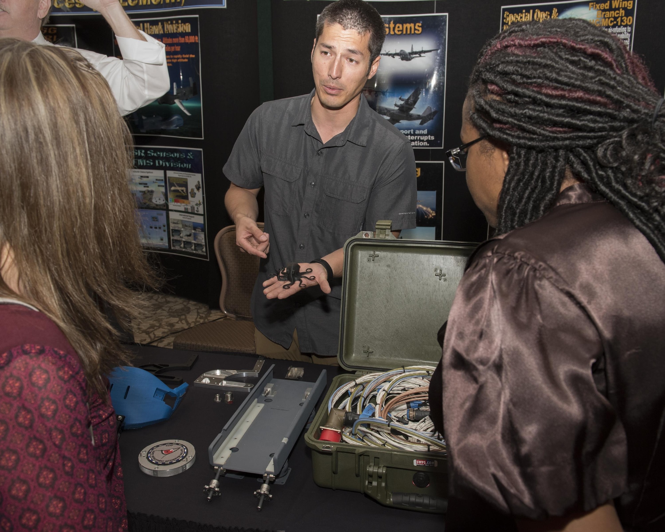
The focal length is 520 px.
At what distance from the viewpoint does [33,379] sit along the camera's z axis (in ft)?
2.38

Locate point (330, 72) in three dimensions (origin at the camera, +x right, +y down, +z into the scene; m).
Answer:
(-0.01, -0.81, 2.18)

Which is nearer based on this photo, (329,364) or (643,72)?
(643,72)

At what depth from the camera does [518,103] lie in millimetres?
932

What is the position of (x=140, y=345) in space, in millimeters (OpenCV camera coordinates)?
(-799, 331, 2152)

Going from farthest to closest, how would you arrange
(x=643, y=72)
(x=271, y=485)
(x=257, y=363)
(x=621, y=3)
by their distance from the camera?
(x=621, y=3) > (x=257, y=363) > (x=271, y=485) > (x=643, y=72)

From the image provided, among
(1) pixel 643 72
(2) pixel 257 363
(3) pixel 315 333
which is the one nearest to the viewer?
(1) pixel 643 72

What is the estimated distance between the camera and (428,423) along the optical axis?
4.88ft

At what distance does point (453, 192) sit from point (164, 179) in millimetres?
2274

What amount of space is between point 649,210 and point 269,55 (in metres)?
3.09

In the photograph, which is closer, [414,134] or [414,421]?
[414,421]

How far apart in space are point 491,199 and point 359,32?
54.2 inches

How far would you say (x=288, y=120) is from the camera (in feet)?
7.88

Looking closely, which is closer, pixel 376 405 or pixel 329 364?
pixel 376 405

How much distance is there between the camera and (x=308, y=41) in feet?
10.9

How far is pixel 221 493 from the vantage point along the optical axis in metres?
1.31

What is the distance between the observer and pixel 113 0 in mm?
2541

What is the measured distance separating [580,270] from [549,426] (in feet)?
0.77

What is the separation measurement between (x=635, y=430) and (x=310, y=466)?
0.86 m

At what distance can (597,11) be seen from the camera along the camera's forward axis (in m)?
2.78

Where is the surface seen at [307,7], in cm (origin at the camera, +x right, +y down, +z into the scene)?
(-16, -162, 324)

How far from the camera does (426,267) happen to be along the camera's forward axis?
1861mm

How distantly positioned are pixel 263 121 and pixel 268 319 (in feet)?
3.02
